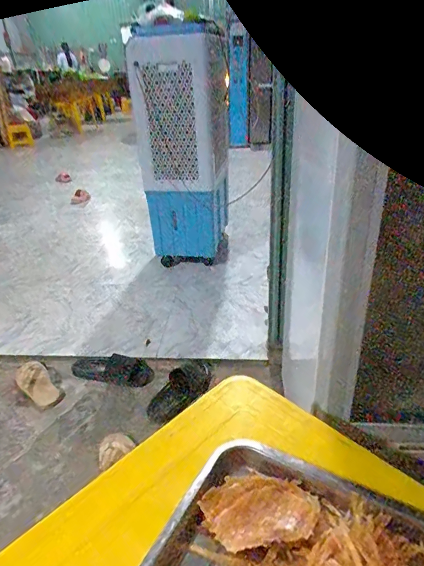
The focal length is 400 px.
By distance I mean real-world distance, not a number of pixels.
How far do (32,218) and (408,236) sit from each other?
8.170 feet

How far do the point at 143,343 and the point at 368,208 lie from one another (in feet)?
3.792

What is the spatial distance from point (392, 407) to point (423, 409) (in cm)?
4.9

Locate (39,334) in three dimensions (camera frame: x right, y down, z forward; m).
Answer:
(-0.679, 0.200, 1.561)

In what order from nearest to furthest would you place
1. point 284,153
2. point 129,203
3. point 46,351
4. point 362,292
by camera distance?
point 362,292, point 284,153, point 46,351, point 129,203

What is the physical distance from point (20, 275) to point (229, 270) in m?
1.114

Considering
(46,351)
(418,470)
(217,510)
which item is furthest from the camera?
(46,351)

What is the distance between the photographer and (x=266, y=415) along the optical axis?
1.691ft

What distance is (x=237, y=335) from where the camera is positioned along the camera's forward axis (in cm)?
145.3

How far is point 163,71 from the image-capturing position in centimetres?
141.8

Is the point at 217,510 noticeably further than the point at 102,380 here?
No

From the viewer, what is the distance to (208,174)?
166.8cm

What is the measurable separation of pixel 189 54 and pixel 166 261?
0.893 meters

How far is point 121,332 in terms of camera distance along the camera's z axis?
1.536 metres

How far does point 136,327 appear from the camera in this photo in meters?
1.550

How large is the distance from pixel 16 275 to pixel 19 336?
0.636 metres

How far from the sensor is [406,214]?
0.475 metres

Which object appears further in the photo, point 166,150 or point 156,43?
point 166,150

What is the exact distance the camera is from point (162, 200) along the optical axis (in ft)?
5.726

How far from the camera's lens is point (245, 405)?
52.1 cm

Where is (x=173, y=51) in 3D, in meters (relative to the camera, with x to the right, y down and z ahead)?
(-0.132, -0.795, 1.364)

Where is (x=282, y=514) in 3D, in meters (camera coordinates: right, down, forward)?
(0.069, 0.226, 0.387)

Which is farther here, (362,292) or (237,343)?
(237,343)
